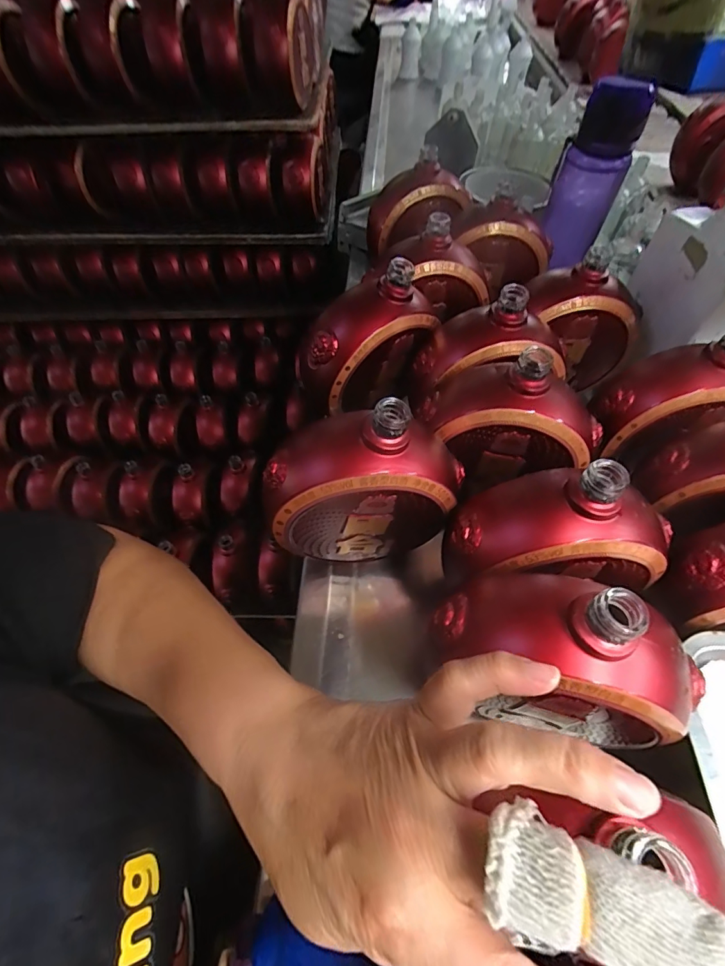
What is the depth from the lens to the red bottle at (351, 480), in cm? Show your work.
Edge pixels: (262, 476), (464, 476)
Real size across the line of sight ≈ 14.4 cm
Apparent size = 464 − 262 = 202 px
Focal length ≈ 430 px
Depth = focal length × real size ÷ apparent size = 430 × 14.4 ÷ 202 = 30.7 cm
